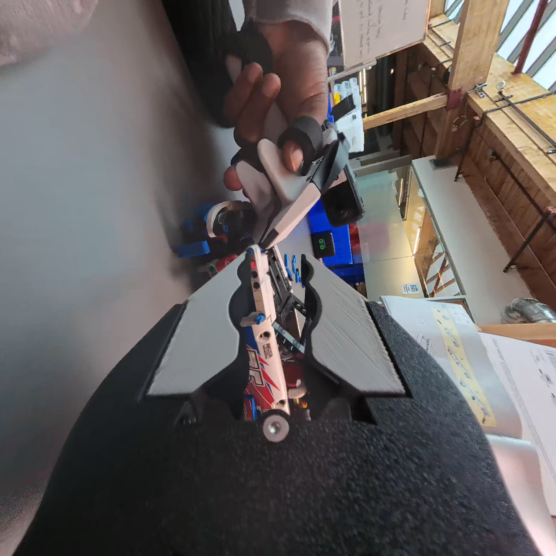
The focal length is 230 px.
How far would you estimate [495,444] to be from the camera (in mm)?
363

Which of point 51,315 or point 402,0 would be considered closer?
point 51,315

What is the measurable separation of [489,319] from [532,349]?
12.807ft

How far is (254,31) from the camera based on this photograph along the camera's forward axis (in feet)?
0.599

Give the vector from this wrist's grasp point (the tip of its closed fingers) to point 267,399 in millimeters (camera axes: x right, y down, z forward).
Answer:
(-8, 104, 20)

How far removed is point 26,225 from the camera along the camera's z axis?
0.291 feet

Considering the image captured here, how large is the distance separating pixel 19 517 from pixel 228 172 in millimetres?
204

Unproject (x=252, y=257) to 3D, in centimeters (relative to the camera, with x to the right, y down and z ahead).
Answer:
(-1.7, -1.4, 15.8)

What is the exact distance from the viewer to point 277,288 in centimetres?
20.7

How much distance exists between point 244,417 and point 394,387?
0.503 ft

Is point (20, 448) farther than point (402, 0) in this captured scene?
No

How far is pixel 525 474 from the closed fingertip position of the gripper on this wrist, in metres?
0.525

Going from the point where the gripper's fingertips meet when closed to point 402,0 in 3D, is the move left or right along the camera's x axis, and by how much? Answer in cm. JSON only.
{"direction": "right", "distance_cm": 88.1}

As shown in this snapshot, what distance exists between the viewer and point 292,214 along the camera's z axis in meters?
0.174

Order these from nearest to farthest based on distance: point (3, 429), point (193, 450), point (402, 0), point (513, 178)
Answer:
1. point (193, 450)
2. point (3, 429)
3. point (402, 0)
4. point (513, 178)

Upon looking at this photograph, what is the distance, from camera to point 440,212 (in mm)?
4742

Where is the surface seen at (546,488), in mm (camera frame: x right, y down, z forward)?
(411, 322, 357)

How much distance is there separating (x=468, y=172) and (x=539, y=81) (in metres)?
1.597

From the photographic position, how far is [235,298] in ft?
0.321

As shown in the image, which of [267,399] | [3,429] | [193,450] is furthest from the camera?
[267,399]

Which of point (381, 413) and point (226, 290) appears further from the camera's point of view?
point (226, 290)

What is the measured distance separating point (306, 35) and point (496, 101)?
610.6 cm

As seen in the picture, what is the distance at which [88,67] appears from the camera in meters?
0.119

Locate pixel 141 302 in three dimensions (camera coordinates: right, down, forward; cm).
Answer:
(-7.7, 1.4, 13.1)

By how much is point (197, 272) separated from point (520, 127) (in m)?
5.547

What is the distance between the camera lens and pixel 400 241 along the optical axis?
471.3 centimetres

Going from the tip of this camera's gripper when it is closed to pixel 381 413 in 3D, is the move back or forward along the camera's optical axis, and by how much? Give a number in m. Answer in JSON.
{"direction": "back", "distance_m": 0.094}
